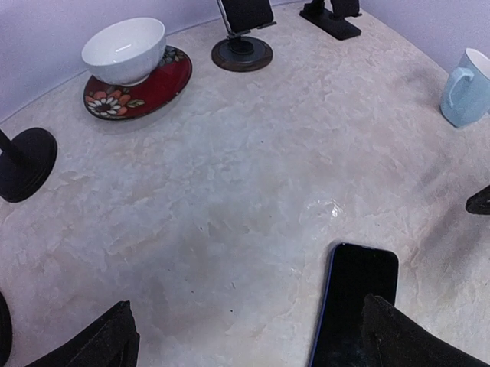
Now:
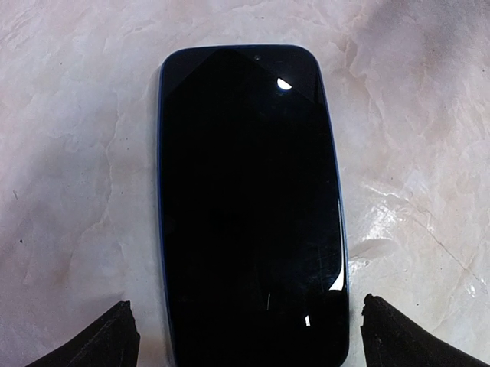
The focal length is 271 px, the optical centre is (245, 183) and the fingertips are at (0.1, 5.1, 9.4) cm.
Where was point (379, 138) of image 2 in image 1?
[414, 300]
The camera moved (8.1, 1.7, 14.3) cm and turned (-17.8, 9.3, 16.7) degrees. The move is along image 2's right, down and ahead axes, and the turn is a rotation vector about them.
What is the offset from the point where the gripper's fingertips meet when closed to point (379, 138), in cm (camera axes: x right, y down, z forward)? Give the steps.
Same point in image 1: (414, 300)
Lens distortion: too large to triangulate
Depth ≈ 11.9 cm
Right of the camera ≈ 6.5 cm
Down from the camera ≈ -2.2 cm
From the fingertips = (right, down, depth) − fingertips = (6.5, -2.2, 11.9) − (0.1, 5.1, 9.4) = (6.4, -7.3, 2.5) cm
Would closing now pinch that exact spot? no
